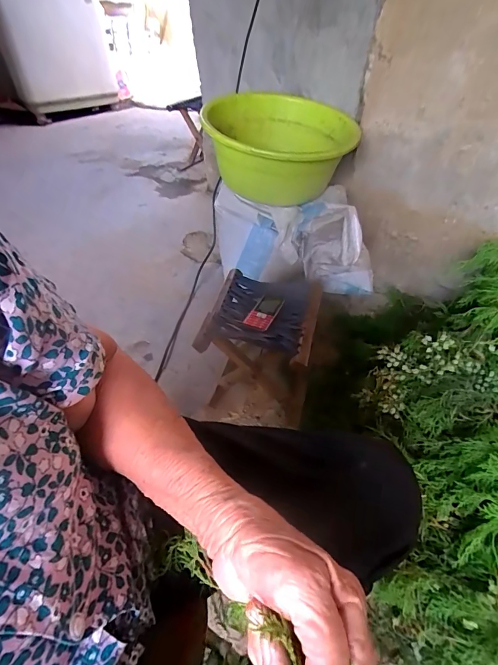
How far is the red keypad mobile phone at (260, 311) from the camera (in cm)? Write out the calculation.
Edges: (274, 297), (251, 329)
True span across the view ≈ 8.7 cm
Apparent span = √((274 - 251)² + (329 - 297)²) = 39 px
Focal length ≈ 360 px
Distance from the camera = focal length · true span / apparent span = 360 · 8.7 / 39 = 80.3 cm
